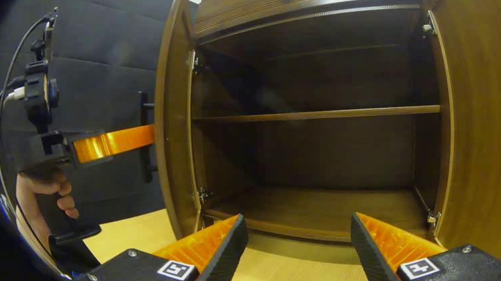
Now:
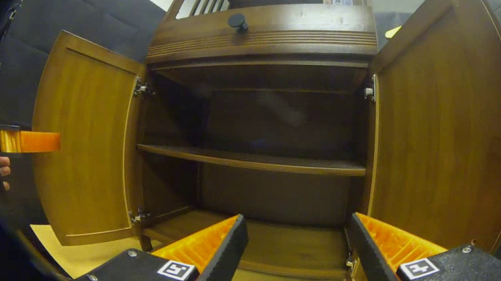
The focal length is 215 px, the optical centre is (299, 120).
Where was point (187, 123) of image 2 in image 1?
[243, 95]
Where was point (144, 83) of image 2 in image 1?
[195, 58]
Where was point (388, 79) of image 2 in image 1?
[445, 9]
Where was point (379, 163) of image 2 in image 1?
[456, 95]
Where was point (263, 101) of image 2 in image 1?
[317, 65]
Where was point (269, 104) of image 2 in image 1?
[324, 67]
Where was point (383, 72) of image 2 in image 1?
[437, 5]
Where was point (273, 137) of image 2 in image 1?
[333, 99]
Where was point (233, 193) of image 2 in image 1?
[294, 161]
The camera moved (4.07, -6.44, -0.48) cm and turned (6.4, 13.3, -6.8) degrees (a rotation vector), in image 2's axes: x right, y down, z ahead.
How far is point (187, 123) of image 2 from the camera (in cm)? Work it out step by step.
Match in image 1: (243, 95)
Lens distortion: too large to triangulate
Depth by eye ≈ 71.4 cm
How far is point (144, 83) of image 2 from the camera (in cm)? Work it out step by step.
Match in image 1: (195, 58)
Lens distortion: too large to triangulate
Depth by eye ≈ 48.1 cm
